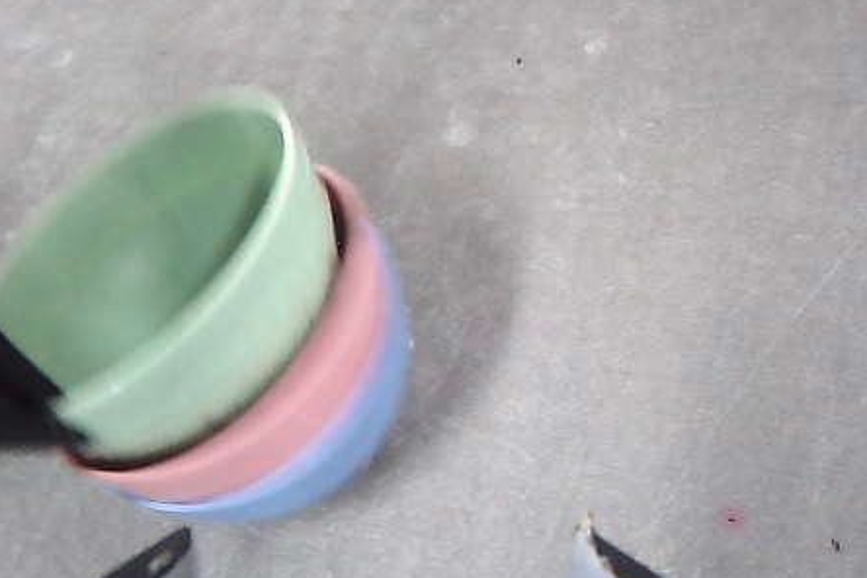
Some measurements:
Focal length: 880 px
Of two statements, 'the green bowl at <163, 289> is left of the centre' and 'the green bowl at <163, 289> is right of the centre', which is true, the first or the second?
The first
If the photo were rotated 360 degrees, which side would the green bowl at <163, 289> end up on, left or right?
Left
